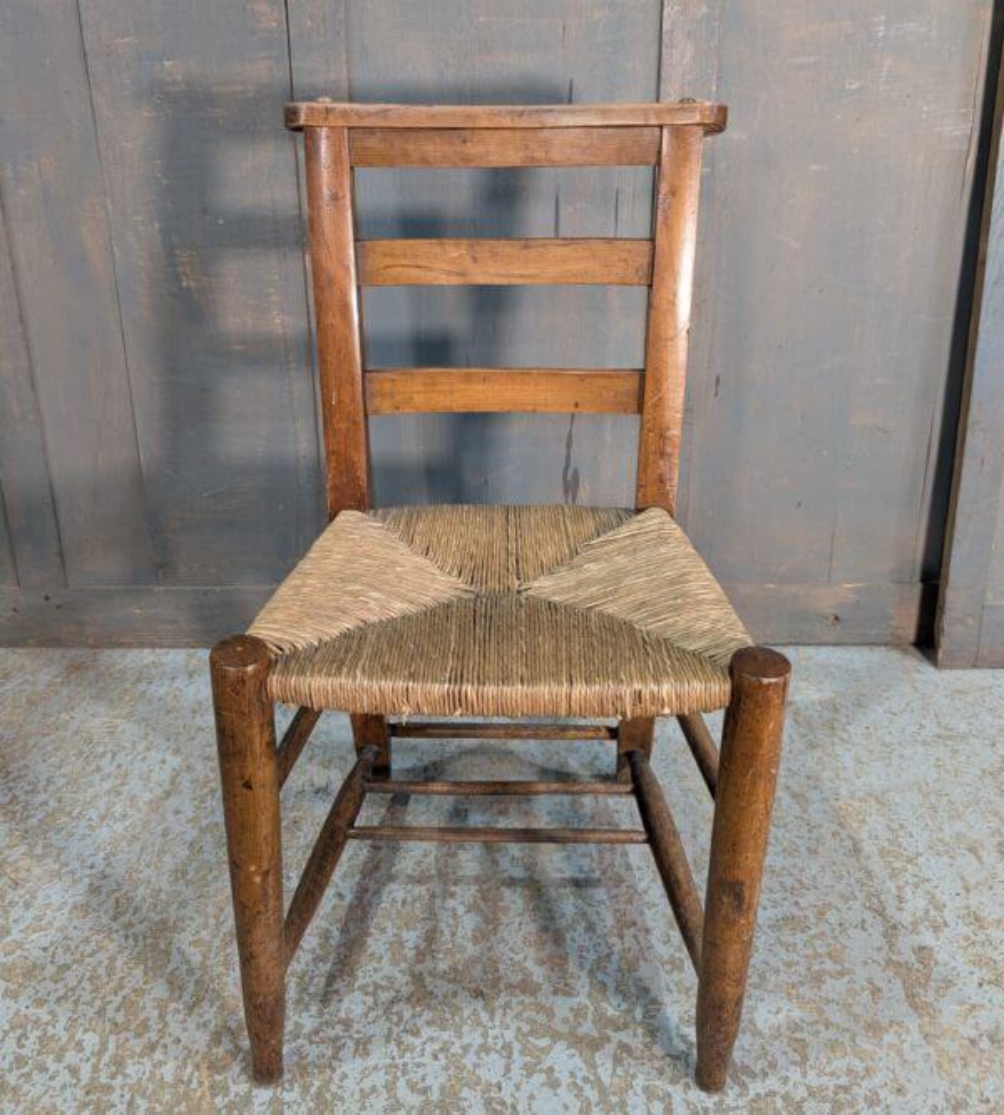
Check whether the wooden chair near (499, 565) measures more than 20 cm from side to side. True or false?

true

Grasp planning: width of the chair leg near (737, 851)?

About 42 mm across.

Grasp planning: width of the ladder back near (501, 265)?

Roughly 391 mm.

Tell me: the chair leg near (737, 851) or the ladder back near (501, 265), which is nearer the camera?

The chair leg is in front.

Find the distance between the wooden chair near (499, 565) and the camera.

Roughly 1446 mm.

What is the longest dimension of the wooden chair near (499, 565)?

It's 941 mm long.

